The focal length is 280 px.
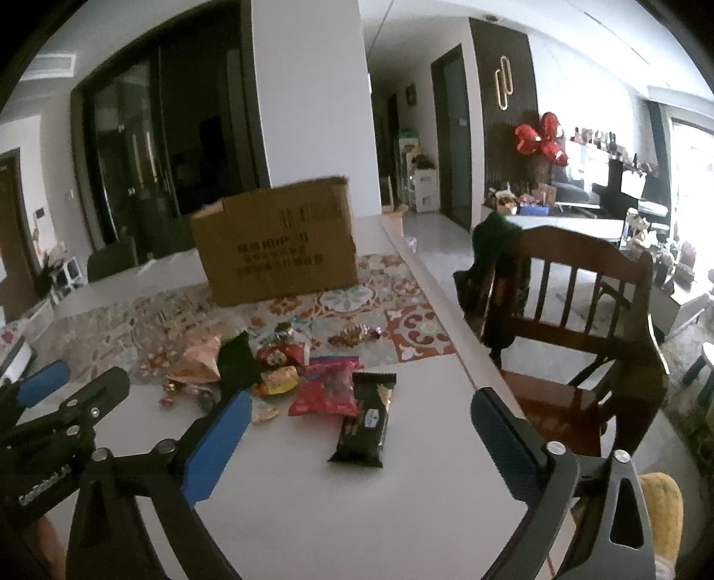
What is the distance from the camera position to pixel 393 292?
388mm

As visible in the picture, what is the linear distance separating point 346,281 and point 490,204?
222.4cm

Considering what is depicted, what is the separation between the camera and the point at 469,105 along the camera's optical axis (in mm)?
1944

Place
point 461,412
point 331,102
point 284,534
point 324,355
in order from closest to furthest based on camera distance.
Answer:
point 284,534 → point 461,412 → point 324,355 → point 331,102

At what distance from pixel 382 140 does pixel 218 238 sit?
13.910ft

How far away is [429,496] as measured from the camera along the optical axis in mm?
155

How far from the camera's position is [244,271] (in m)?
0.374

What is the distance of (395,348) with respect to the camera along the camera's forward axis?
29.0 centimetres

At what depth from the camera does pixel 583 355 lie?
1136mm

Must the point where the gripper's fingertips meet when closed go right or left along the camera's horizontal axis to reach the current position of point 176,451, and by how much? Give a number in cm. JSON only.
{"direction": "left", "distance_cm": 5.6}

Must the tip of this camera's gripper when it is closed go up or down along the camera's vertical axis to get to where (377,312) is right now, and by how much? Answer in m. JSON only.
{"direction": "up", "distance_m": 0.029}

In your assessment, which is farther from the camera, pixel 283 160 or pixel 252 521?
pixel 283 160

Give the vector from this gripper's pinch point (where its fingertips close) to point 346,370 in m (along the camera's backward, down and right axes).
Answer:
(-0.117, 0.021, -0.015)

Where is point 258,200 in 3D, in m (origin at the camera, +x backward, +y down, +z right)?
(-0.320, -0.139, -0.134)

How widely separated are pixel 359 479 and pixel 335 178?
1.457 ft

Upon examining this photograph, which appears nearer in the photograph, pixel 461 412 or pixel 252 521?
pixel 252 521

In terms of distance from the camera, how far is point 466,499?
0.147 metres

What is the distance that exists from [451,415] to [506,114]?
2700 millimetres

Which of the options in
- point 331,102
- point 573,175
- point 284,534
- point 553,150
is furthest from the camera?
point 573,175

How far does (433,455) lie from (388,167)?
432.7 centimetres

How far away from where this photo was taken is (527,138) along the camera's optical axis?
1.782 m

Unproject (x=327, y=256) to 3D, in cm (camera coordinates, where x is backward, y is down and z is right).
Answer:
(-37.6, -7.1, -4.7)

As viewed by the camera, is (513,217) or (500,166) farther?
(500,166)

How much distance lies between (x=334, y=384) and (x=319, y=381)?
0.014m

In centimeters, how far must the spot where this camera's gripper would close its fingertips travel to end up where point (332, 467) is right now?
10.3

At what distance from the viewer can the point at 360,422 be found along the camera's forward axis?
20.5cm

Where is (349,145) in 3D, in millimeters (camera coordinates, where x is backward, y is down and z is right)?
(-1289, -862, -66)
